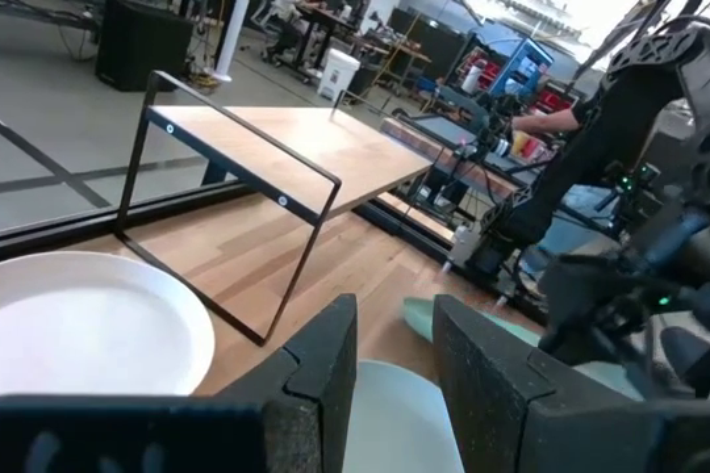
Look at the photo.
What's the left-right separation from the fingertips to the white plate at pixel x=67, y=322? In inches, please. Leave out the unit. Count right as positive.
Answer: -9.7
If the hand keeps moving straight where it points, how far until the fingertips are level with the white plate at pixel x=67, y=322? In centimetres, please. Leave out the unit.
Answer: 19.9
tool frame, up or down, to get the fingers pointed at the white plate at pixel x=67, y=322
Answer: down
